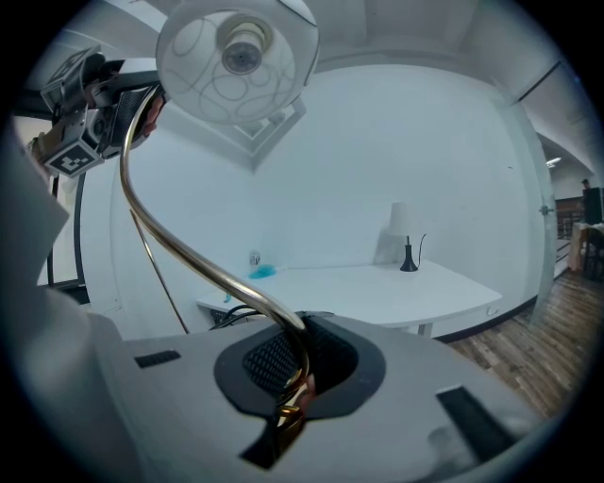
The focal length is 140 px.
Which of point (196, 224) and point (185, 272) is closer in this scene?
point (185, 272)

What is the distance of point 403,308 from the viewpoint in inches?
14.05

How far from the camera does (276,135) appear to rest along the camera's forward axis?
1.00m

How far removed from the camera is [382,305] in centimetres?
40.3

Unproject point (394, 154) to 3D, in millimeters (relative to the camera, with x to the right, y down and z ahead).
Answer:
(601, -571, 762)

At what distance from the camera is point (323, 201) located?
0.93m

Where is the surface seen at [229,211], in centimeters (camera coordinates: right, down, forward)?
(-47.1, -18.4, 84.5)

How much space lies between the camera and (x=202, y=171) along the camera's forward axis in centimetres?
66.2

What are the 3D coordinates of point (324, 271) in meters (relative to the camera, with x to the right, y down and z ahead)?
(0.133, 0.196, 0.883)

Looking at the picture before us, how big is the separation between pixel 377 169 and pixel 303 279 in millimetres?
834

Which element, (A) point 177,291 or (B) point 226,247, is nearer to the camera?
(A) point 177,291

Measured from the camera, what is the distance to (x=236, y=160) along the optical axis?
35.92 inches

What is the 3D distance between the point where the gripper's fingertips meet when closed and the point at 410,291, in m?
0.55

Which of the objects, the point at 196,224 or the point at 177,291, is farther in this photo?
the point at 196,224

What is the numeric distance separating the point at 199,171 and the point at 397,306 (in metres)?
1.09

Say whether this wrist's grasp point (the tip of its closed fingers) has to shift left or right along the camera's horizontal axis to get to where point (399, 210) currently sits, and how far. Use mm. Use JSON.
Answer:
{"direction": "right", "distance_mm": 477}

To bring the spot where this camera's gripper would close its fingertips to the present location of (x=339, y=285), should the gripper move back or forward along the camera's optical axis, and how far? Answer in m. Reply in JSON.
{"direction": "forward", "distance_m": 0.524}

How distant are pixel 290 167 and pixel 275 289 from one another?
0.84 m

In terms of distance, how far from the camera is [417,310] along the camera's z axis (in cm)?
32.4

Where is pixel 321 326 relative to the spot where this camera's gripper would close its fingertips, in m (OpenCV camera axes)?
(0.018, 0.002, -0.025)

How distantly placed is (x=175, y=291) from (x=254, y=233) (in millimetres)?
665

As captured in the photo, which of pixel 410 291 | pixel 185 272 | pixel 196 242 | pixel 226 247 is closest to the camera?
pixel 410 291

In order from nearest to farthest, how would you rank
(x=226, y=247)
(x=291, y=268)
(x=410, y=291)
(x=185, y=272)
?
(x=410, y=291) < (x=185, y=272) < (x=226, y=247) < (x=291, y=268)

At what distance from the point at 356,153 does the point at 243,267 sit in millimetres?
1081

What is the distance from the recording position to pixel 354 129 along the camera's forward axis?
821mm

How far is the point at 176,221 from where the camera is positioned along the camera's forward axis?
0.53 m

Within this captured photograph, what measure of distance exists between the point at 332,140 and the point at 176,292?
1268mm
